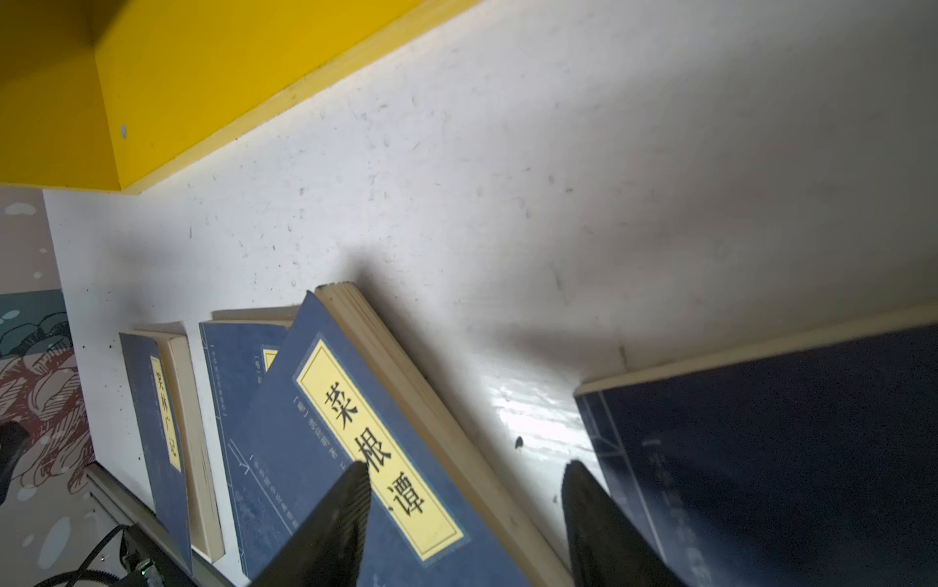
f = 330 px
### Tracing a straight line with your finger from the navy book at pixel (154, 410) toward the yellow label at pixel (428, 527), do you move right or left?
right

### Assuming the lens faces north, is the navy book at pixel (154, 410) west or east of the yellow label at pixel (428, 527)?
west

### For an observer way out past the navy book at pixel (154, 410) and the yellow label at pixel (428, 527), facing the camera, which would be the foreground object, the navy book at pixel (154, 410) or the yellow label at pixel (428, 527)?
the navy book

